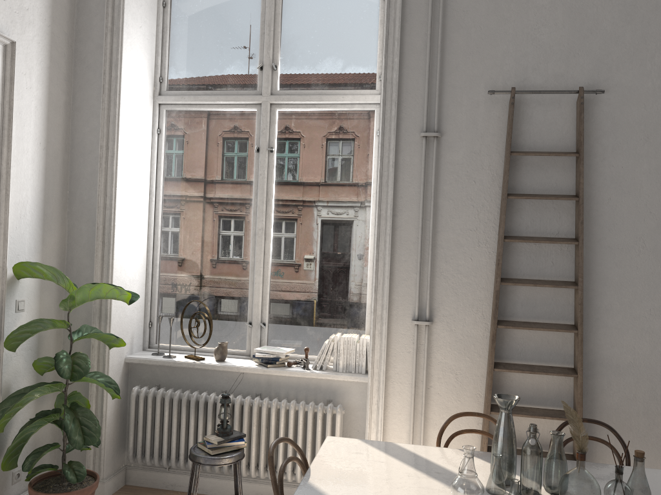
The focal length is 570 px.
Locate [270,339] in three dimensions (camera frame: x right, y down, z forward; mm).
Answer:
(-449, 652, 4255)

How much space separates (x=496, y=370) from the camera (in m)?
3.38

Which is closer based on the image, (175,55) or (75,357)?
(75,357)

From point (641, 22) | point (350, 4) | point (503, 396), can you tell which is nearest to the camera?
point (503, 396)

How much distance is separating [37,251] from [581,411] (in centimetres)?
349

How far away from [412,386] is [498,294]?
30.2 inches

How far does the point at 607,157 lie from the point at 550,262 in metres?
0.70

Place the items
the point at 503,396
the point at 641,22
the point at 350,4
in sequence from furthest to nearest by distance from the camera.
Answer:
the point at 350,4
the point at 641,22
the point at 503,396

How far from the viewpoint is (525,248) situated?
3.45m

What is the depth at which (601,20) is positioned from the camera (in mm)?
3385

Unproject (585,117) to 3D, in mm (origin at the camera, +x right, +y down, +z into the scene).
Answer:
(1516, -802, 3399)

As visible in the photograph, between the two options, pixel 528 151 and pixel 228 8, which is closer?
pixel 528 151

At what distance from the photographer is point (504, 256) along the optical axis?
11.4 ft

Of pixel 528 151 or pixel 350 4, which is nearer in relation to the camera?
pixel 528 151

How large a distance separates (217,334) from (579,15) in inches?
127

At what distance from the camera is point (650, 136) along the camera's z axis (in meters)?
3.34

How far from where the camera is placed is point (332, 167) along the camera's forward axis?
164 inches

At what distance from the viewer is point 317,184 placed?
420 centimetres

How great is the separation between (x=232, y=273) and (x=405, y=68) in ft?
6.31

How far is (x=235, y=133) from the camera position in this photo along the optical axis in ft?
14.1

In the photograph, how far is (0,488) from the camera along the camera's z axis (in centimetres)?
347

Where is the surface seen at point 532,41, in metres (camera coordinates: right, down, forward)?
(1.22, -1.27, 3.45)

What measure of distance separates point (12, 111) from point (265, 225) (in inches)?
69.3
